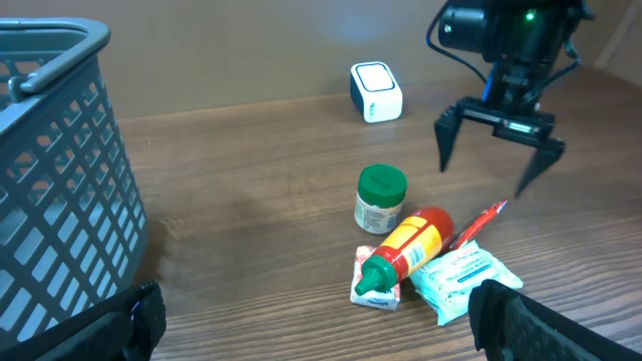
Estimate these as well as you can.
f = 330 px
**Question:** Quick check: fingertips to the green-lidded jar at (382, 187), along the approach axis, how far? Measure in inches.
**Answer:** Estimated 12.5 in.

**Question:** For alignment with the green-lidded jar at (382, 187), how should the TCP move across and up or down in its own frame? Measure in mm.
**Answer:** You'd move 80 mm right and 127 mm down.

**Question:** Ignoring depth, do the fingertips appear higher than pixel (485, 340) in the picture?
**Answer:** Yes.

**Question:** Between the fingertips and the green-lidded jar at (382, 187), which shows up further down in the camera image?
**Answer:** In the camera image, the fingertips appear further down.

